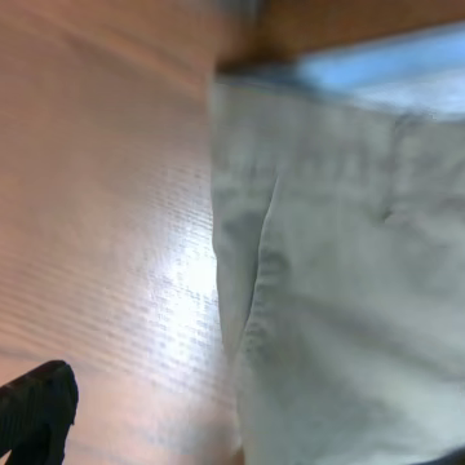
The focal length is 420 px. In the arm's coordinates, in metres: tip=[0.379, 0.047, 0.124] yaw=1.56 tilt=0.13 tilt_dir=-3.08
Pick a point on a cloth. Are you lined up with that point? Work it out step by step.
Cloth: at (433, 244)
Where the gripper would land: (275, 212)
Offset right in the image ≈ 0.086 m
Offset up in the image ≈ -0.017 m
Image right, in the arm's axes = (cos(yaw), sin(yaw)) = (cos(1.56), sin(1.56)) = (0.011, 1.000)
Image up, in the arm's axes = (-sin(yaw), cos(yaw)) = (-1.000, 0.011)
Move = offset right × image right + offset up × image up = 0.086 × (0.011, 1.000) + (-0.017) × (-1.000, 0.011) = (0.018, 0.086) m
New position = tip + move = (0.379, 0.047) + (0.018, 0.086) = (0.397, 0.133) m
Length of the move = √(0.018² + 0.086²) = 0.088 m
Lined up (within 0.02 m)? 0.088 ≥ 0.02, so no
